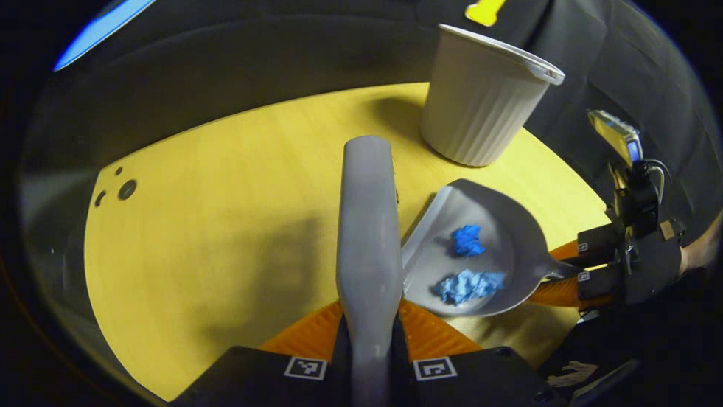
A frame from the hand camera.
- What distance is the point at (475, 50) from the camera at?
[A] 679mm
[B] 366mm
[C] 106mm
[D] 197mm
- D
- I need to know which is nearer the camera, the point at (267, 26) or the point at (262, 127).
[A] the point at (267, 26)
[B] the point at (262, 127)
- A
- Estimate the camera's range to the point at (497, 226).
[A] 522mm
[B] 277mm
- B
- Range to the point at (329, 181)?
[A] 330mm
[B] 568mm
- A
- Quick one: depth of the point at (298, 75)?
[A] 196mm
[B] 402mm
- B
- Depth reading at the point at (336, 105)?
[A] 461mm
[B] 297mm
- A
